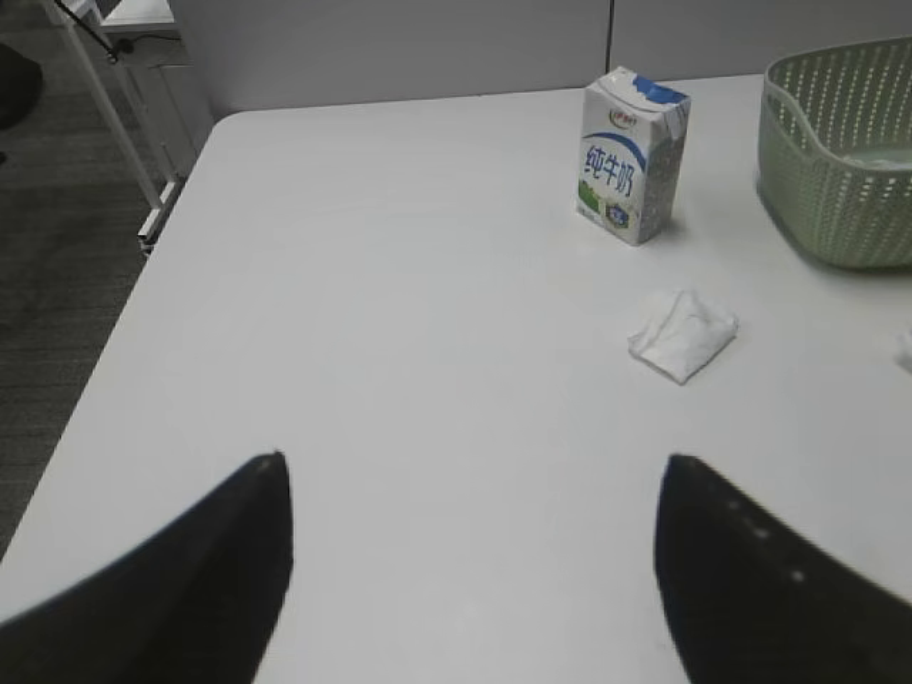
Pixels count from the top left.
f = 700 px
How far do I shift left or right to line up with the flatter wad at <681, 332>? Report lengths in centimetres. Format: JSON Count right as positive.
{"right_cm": 13.1}
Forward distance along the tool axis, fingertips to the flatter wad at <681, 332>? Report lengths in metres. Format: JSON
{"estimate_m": 0.299}
